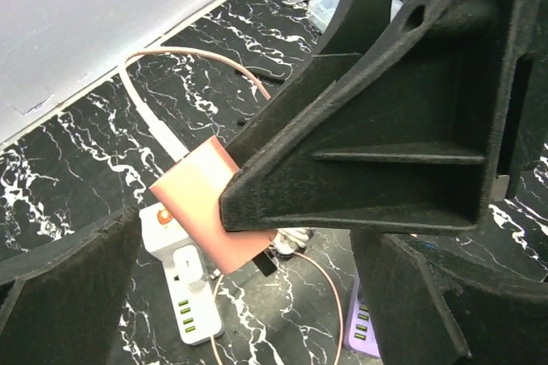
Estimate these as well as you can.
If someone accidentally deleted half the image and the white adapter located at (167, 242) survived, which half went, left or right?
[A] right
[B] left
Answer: A
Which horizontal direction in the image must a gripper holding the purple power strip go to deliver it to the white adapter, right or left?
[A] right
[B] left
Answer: B
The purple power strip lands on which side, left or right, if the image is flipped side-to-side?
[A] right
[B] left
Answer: B
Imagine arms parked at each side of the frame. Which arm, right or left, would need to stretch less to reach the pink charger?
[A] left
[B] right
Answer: A
